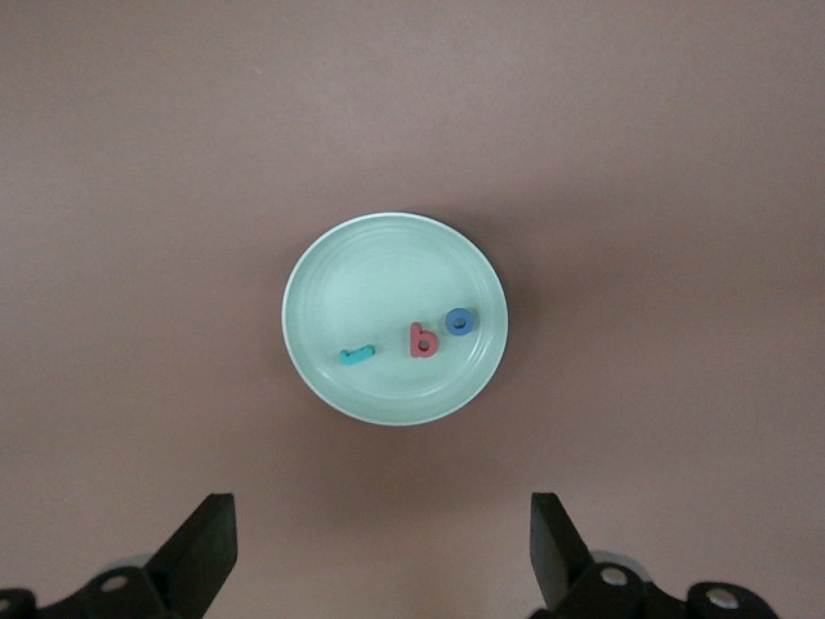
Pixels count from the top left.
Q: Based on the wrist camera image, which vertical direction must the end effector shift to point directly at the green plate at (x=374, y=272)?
Up

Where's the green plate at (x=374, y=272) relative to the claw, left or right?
Left

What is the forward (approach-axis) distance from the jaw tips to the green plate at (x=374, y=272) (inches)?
About 11.4 inches

